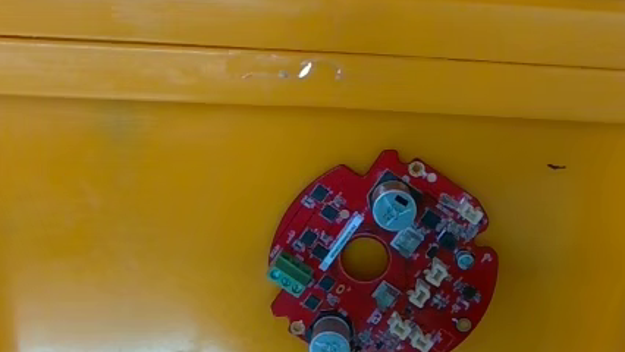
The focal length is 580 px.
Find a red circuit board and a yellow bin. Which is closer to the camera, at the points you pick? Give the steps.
Red circuit board: at (385, 314), depth ~ 23.9 cm
Yellow bin: at (162, 18), depth ~ 15.0 cm
Depths: 15.0 < 23.9
Closer: yellow bin
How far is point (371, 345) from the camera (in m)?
0.24
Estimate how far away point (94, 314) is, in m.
0.25
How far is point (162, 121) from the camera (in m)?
0.22
